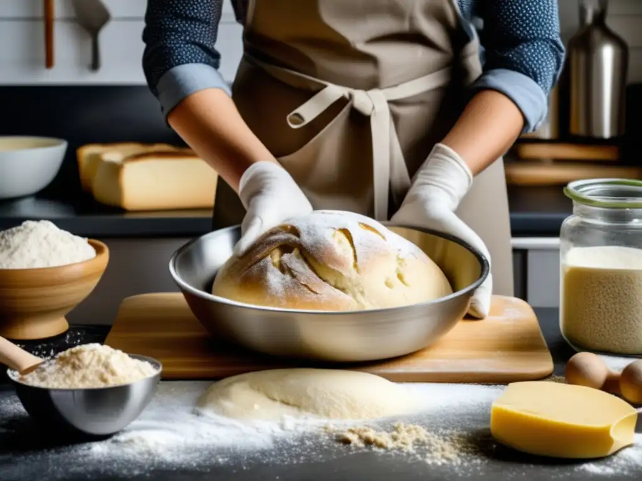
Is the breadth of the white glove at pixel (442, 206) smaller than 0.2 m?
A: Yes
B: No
A

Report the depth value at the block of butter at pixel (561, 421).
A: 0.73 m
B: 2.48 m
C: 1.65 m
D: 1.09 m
D

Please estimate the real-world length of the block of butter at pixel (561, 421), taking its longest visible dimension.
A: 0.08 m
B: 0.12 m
B

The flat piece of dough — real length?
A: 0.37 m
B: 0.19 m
B

